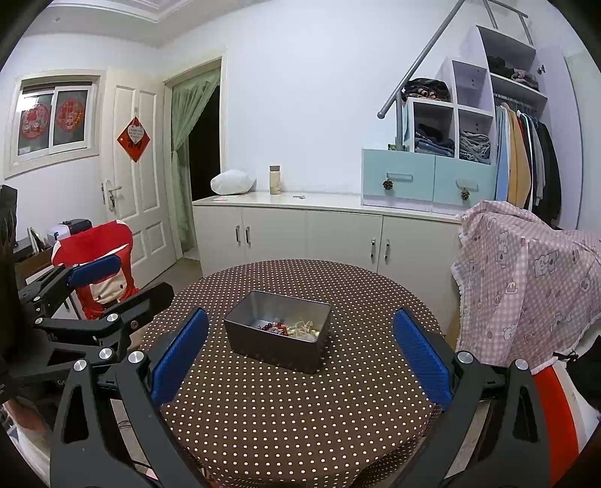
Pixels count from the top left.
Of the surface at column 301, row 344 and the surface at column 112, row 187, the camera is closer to the surface at column 301, row 344.
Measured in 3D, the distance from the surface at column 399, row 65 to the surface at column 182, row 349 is 171 cm.
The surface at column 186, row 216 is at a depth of 242 cm.
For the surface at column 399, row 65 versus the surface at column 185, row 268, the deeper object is the surface at column 185, row 268.
